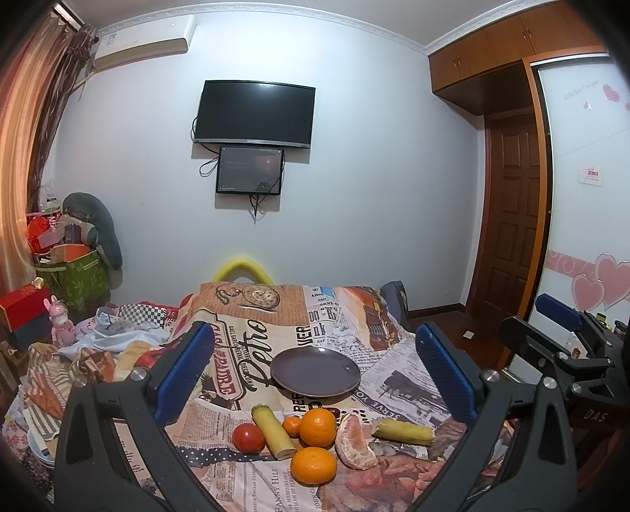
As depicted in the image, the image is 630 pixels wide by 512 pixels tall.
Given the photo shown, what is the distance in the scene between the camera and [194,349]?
0.090 metres

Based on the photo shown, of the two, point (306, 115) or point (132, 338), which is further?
point (306, 115)

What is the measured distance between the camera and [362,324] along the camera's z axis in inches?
27.61

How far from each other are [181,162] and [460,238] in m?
2.377

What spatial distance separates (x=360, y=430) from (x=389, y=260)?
63.88 inches

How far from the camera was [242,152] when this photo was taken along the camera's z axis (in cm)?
130.6

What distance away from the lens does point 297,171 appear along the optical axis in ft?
4.916

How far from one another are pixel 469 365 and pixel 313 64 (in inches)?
74.13

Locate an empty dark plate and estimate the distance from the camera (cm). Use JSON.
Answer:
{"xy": [315, 372], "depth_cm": 49.5}

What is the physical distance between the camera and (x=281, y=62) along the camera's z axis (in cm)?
128.1

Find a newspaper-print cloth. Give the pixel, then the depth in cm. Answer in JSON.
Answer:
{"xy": [244, 335], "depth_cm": 61.5}

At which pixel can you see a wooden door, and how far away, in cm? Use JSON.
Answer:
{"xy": [512, 221], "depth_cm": 158.8}

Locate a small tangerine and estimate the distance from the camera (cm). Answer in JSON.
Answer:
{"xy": [291, 426], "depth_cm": 31.6}

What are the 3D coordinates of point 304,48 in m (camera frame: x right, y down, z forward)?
(-0.086, -1.492, 1.284)

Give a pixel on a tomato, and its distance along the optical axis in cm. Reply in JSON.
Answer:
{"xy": [248, 438], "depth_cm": 26.9}

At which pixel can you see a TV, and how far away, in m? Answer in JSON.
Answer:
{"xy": [254, 114], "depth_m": 1.275}

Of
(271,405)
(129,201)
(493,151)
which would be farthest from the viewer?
(493,151)

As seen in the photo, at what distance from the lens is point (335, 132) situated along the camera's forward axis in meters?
1.501

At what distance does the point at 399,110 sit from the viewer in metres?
1.579

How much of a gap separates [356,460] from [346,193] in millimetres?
1551

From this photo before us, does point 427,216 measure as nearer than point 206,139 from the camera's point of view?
No

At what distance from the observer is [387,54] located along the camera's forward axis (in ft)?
4.703

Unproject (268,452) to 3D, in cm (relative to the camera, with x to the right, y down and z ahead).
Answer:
(-7.3, 30.4, 27.3)
